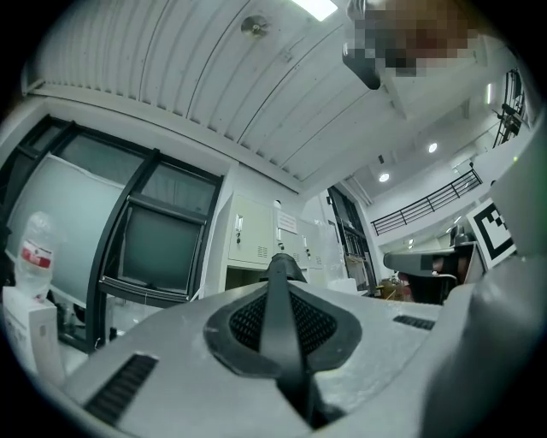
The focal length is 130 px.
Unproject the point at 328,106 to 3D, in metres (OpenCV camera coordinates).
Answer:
(0.617, -1.264, 1.118)

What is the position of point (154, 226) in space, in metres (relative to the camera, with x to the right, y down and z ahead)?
(-1.179, 0.076, 1.006)

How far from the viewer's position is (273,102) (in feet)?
3.651

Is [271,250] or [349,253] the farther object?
[349,253]

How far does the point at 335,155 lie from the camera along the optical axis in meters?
1.691

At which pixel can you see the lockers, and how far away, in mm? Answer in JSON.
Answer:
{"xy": [250, 241], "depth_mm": 752}

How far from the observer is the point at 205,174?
1.563 meters

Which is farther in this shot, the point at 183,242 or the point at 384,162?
the point at 384,162

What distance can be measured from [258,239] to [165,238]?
1009 mm

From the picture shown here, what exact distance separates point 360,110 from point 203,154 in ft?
6.365

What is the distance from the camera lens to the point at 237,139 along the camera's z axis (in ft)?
4.889

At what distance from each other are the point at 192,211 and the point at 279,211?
92.7 centimetres

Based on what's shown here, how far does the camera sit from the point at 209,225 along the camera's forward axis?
1.283m

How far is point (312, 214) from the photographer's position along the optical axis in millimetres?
2224

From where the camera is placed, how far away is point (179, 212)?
113.9 cm

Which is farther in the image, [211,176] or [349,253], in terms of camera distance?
[349,253]

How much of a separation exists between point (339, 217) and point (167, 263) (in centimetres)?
400.8

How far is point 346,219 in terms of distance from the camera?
4.241m
